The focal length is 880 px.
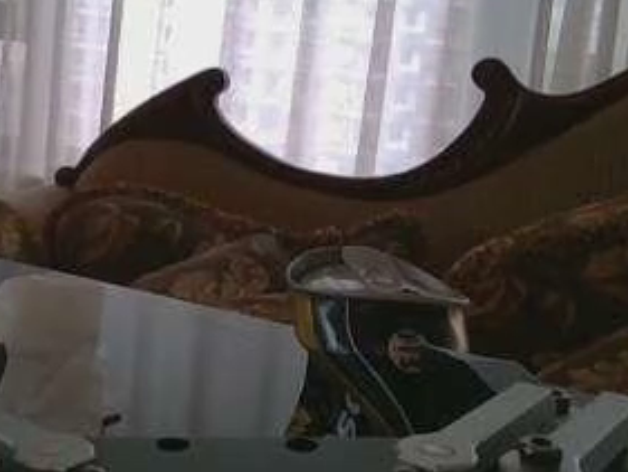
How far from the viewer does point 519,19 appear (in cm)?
220.0

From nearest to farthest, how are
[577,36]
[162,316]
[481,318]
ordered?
[162,316] < [481,318] < [577,36]

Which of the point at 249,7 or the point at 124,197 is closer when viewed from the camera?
the point at 124,197

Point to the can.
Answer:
[374, 338]

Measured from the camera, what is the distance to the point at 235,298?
4.590ft

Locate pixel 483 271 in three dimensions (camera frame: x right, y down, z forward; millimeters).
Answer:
(261, 53, 1448)

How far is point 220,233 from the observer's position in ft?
5.303

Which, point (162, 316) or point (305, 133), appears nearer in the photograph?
point (162, 316)

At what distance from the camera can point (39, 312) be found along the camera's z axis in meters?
0.326

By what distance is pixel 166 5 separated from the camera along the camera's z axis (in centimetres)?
240.7

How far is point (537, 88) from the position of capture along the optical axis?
2199 millimetres

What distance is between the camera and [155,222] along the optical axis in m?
1.612

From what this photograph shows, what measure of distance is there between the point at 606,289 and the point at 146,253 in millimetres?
759

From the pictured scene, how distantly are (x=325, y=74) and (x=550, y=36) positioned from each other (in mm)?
559

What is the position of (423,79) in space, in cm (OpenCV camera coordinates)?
(27.3, -40.1, 227.5)

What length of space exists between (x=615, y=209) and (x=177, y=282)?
699mm

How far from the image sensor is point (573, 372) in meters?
1.288

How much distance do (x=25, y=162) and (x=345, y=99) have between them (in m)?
1.029
